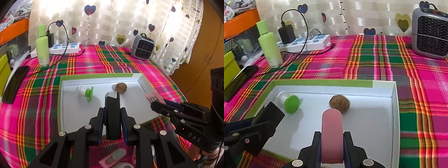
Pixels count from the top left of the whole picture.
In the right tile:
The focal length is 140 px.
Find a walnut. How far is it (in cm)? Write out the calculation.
Location: (340, 103)
Endpoints: (331, 98), (349, 108)
Size in the image = sqrt((349 - 331)^2 + (108 - 98)^2) = 21 px
Actual size: about 3.2 cm
Distance from the camera = focal length * actual size / size in the image = 140 * 3.2 / 21 = 21.3 cm
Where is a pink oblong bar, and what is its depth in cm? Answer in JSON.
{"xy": [331, 135], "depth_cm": 10.9}
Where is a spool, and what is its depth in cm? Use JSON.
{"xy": [291, 103], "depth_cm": 23.8}
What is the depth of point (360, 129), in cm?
19.8
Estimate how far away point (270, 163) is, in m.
0.182
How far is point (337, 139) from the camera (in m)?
0.107
